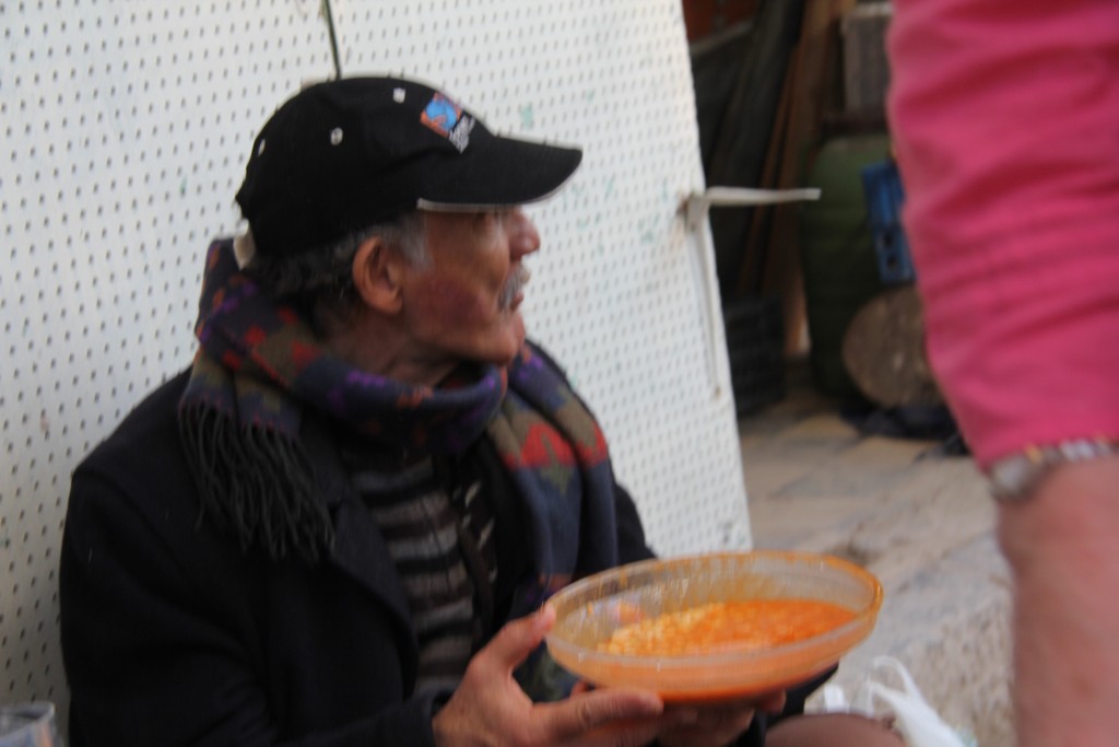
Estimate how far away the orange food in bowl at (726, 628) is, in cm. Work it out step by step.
Opposite edges: (600, 643), (855, 614)
Actual size ≈ 20.5 cm
Apparent size = √((855 - 600)² + (643 - 614)²) = 257 px
Focal length ≈ 2810 px
Depth = focal length × actual size / apparent size = 2810 × 20.5 / 257 = 224.1 cm
